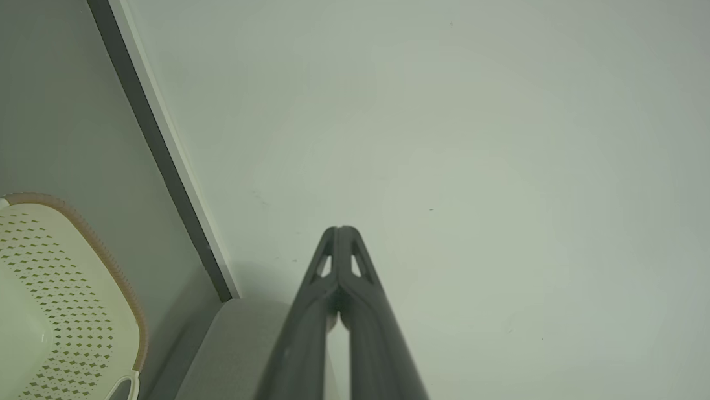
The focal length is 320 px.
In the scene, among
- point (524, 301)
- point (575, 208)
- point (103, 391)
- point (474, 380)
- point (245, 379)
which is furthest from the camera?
point (474, 380)

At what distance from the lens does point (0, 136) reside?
390 mm

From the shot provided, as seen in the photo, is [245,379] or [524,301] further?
[524,301]

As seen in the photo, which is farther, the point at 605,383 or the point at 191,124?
the point at 605,383

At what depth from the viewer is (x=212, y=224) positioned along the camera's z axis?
2.421 ft

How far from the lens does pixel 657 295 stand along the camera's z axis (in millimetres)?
741

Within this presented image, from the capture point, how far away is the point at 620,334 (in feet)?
2.65

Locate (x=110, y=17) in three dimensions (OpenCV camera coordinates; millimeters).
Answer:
(-433, -327, 540)

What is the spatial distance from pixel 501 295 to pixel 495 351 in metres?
0.22

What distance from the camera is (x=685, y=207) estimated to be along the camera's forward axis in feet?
2.12

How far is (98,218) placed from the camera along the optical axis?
0.54m

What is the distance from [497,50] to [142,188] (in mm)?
738

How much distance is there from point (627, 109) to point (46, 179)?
0.99 metres

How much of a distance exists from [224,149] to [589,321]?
0.99m

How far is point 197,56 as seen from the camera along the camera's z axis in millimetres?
574

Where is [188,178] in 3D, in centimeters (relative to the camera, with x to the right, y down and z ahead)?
(-36.7, -4.7, 68.0)

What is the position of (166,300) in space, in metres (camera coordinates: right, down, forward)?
(-0.436, 0.232, 0.682)

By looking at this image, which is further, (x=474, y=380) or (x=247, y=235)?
(x=474, y=380)

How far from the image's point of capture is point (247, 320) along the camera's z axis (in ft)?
2.31

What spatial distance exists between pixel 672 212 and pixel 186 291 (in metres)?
1.11

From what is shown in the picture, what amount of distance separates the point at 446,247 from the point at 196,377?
24.00 inches

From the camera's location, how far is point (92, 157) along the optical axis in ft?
1.75

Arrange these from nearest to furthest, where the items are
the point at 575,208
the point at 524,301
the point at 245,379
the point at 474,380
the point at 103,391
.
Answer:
the point at 103,391 < the point at 245,379 < the point at 575,208 < the point at 524,301 < the point at 474,380
